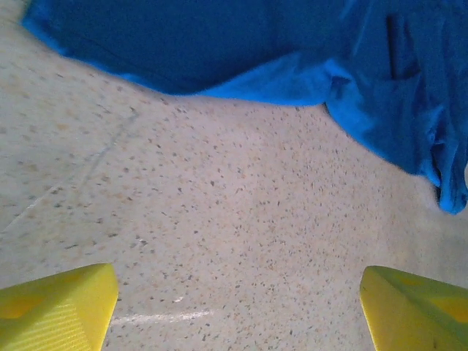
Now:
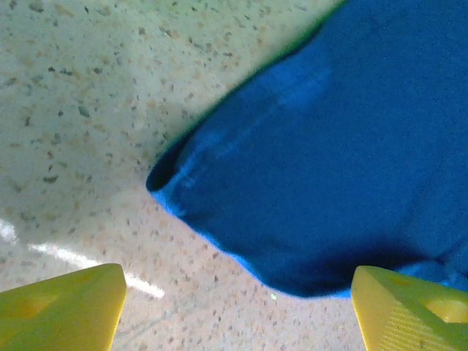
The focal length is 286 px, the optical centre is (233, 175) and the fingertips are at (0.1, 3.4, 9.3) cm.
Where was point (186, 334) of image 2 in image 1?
[136, 163]
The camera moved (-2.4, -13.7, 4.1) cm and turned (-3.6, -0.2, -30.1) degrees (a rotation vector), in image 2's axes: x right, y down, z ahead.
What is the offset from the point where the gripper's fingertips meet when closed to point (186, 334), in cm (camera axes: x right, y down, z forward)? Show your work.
Match in image 1: (136, 163)
Lens distortion: small
Corrected for the turn = (136, 163) rotated by (3.6, 0.2, 30.1) degrees = (160, 98)
Parallax in y = 98 - 334 = -236 px
Pixels from centre = 98 - 175 = -77 px
Depth = (focal length * move down - pixels from centre * move ahead) / parallax = (286 * (-13.7) - (-77) * 4.1) / (-236) = (-3918.2 - (-315.7)) / (-236) = -3602.5 / (-236) = 15.3 cm
Right of the camera = (x - centre x) * depth / focal length = (186 - 233) * 15.3 / 286 = -2.5 cm
Down from the camera = (y - centre y) * depth / focal length = (334 - 175) * 15.3 / 286 = 8.5 cm
From the fingertips = (right, down, depth) - fingertips = (-2.5, 8.5, 15.3) - (0.1, 3.4, 9.3) = (-2.6, 5.1, 6.0) cm
Between the fingers? no
